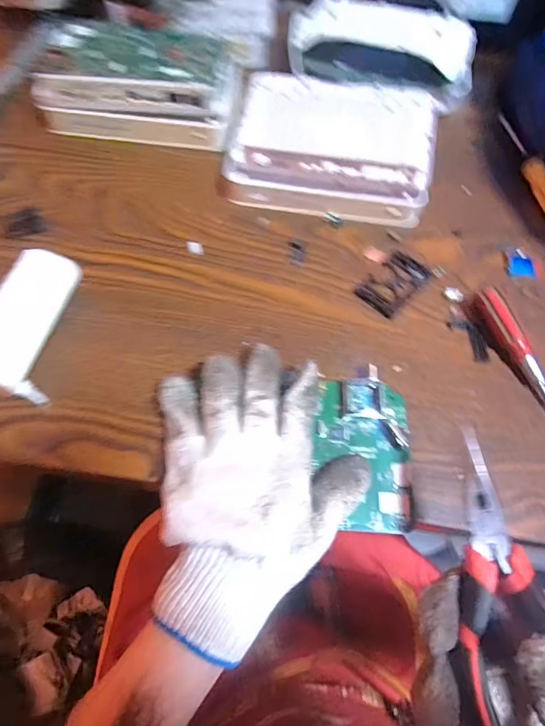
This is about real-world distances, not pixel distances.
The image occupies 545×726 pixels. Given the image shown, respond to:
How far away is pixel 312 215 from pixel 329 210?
17 mm

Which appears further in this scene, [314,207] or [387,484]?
[314,207]

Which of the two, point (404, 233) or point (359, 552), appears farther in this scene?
point (359, 552)

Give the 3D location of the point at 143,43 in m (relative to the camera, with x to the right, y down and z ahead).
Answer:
(-0.130, -0.323, 0.442)

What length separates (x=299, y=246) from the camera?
38.9 centimetres

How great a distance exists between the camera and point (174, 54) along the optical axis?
0.438 meters

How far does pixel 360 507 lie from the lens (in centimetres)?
29.6

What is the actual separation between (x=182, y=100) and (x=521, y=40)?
14.75 inches

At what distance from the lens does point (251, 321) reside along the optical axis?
1.174ft

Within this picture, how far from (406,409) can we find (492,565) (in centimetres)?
12.6

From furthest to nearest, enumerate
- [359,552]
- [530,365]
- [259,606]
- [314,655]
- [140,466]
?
[359,552] > [314,655] > [530,365] > [140,466] > [259,606]

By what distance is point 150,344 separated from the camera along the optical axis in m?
0.343

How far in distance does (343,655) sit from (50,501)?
58.7 cm

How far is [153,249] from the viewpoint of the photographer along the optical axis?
0.380 metres

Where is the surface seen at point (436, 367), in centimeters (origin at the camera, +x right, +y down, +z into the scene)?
(12.9, 0.4, 34.5)

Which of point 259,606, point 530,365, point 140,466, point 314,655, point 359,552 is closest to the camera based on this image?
point 259,606

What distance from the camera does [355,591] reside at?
0.410 meters

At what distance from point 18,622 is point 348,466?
660 mm

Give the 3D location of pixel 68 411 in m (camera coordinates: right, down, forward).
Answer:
(-0.146, 0.035, 0.314)

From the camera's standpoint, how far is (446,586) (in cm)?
22.9

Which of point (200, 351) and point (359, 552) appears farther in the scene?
point (359, 552)

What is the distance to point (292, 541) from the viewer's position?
258mm

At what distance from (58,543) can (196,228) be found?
0.631m
